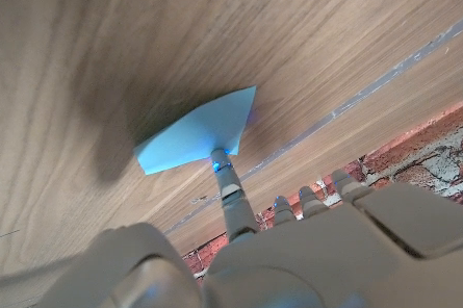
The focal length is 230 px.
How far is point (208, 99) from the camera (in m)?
0.13
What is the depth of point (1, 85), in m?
0.08
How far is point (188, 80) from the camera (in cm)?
11.5
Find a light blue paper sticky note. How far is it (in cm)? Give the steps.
Pixel: (208, 130)
Edge pixels: (139, 164), (246, 118)
Size in pixels = sqrt((246 - 139)**2 + (164 - 118)**2) = 116 px
Physical size ~ 7.9 cm
Distance from the camera = focal length * physical size / size in pixels = 230 * 7.9 / 116 = 15.7 cm
